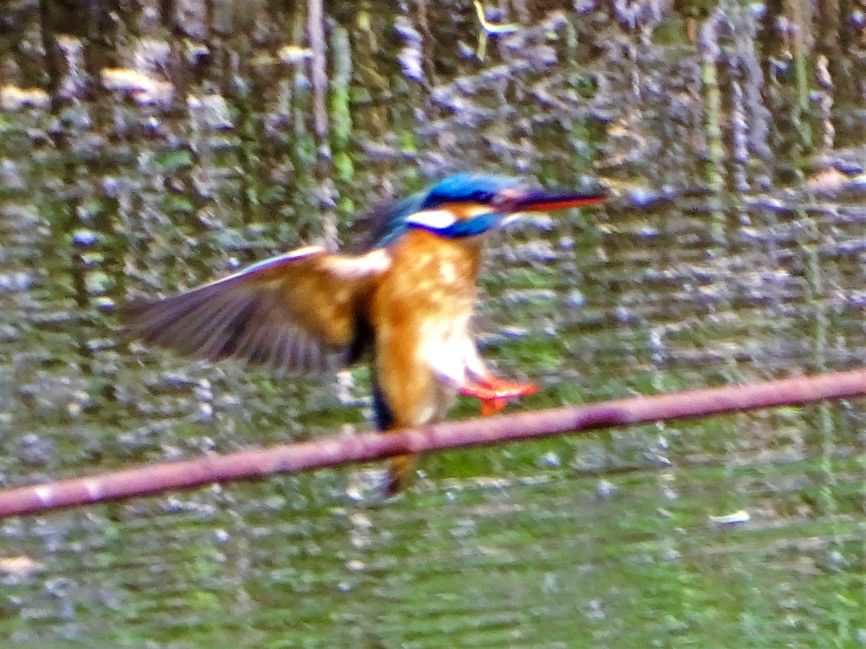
pixel (x=250, y=411)–the flying kingfisher at (x=371, y=305) distance - 3 inches.
straight-line distance pixel (x=6, y=297) to pixel (x=292, y=510) - 6 inches.
pixel (x=6, y=297) range from camera - 22 inches.
the flying kingfisher at (x=371, y=305) depth value - 21 inches.
